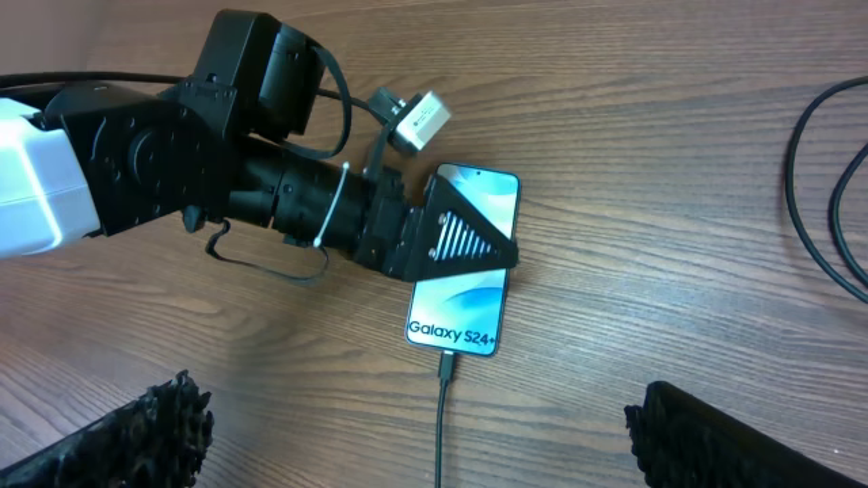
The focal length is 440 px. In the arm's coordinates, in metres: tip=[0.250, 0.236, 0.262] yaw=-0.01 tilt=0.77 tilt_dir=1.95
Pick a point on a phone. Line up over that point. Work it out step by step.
Phone: at (456, 302)
Going straight down, the gripper lands at: (552, 374)
Offset right in the picture ~ -0.075 m
Offset up in the picture ~ 0.057 m
Picture right, in the arm's axes = (cos(yaw), sin(yaw)) = (cos(-0.01), sin(-0.01)) = (1.000, -0.010)
Picture up, in the arm's axes = (-sin(yaw), cos(yaw)) = (0.010, 1.000)
Move = offset right * picture right + offset up * picture up = -0.075 * (1.000, -0.010) + 0.057 * (0.010, 1.000) = (-0.074, 0.058) m
Goal = tip + move = (0.250, 0.236) + (-0.074, 0.058) = (0.176, 0.294) m
Distance to move = sqrt((-0.074)**2 + 0.058**2) = 0.094 m
Lined up before the move (within 0.02 m)? 0.094 >= 0.02, so no
